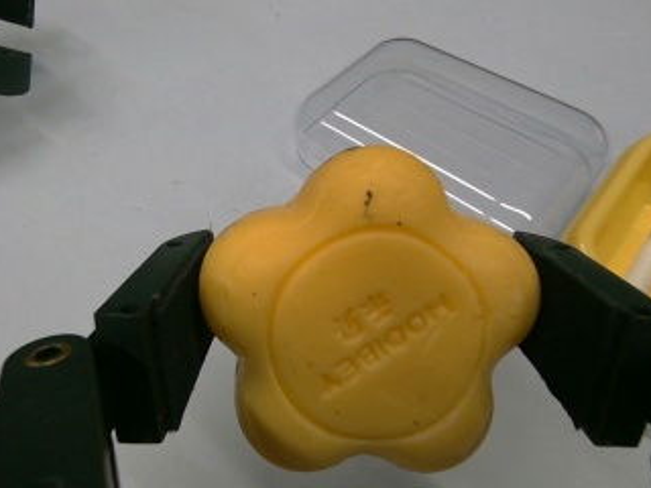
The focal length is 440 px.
- How far into the scene is pixel (169,358), counting from the camera?
A. 1.4 inches B. 2.8 inches
- B
- How far is pixel (228,147) from where the picture was taken?
A. 17.4 inches B. 9.0 inches
- B
- Please report how much more distance separates the camera from pixel (407,43) than from pixel (466,251).
A. 7.8 inches B. 5.3 inches C. 17.1 inches D. 11.6 inches
- A
- What is the distance between pixel (605,364) and pixel (466,251), measured point to point?
A. 1.1 inches B. 2.4 inches
- A
- Estimate how far pixel (169,358) lies from pixel (228,147) in the physical scene.
A. 19.0 inches B. 31.7 inches C. 6.8 inches D. 11.4 inches
- C
- How far is pixel (562,251) located from pixel (131,367)?
A. 3.1 inches B. 5.4 inches
- A
